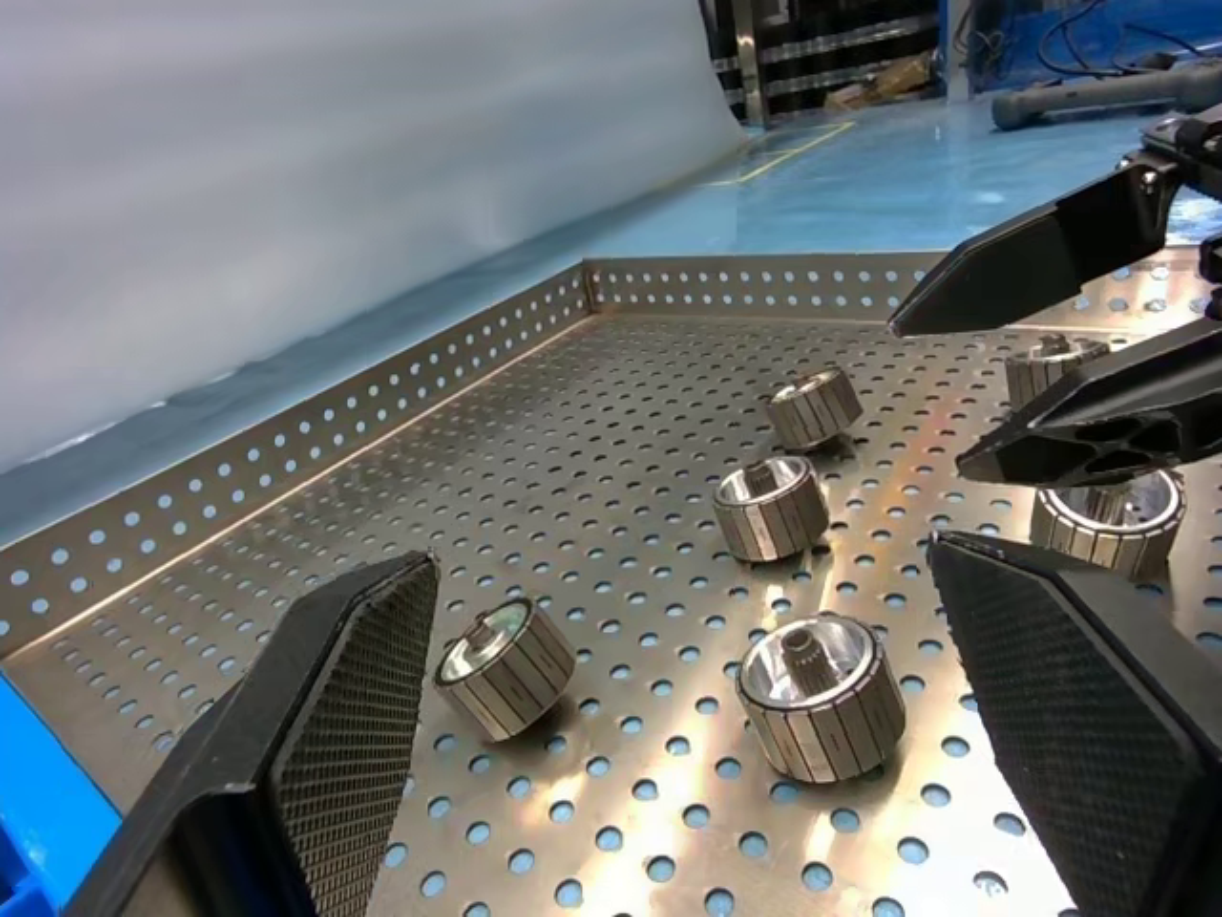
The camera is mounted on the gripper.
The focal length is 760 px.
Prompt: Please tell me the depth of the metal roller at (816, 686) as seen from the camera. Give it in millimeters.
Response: 181 millimeters

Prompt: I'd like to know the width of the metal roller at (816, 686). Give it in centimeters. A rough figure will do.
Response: 4 centimeters

